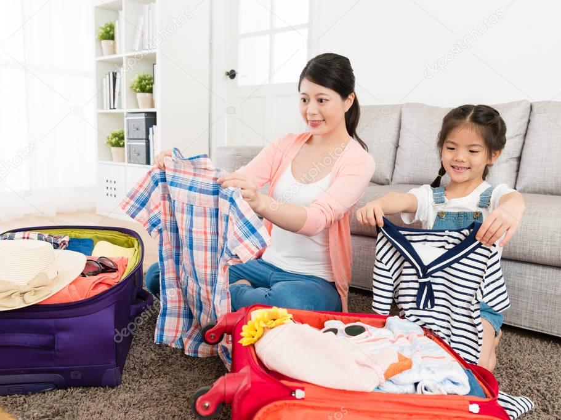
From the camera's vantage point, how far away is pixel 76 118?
3.44 metres

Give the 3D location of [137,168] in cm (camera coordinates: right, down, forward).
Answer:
(-95, -27, 313)

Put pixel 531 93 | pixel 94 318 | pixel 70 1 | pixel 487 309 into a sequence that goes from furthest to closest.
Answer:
pixel 70 1, pixel 531 93, pixel 487 309, pixel 94 318

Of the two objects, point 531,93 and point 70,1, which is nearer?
point 531,93

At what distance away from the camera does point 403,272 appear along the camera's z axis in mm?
1112

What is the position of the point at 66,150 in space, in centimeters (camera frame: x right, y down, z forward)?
(-154, -43, 340)

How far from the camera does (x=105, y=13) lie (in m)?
3.35

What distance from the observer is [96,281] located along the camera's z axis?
1.12 meters

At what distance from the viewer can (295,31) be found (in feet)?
10.5

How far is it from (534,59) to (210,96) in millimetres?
2077

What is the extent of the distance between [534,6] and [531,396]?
1918 mm

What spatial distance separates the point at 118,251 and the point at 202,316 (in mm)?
370

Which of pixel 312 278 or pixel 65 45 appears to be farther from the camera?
pixel 65 45

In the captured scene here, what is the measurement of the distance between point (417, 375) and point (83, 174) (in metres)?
3.29

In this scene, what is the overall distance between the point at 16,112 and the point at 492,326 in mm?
3095

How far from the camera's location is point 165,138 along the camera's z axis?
3.07 metres

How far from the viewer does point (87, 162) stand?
3.56 meters

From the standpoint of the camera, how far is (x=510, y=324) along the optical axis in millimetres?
1556

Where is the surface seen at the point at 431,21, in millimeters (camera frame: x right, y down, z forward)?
(822, -1026, 2577)

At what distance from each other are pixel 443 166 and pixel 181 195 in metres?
0.73

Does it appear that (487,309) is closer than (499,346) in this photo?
Yes

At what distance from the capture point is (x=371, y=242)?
1800mm

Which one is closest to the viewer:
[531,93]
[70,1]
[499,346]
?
[499,346]
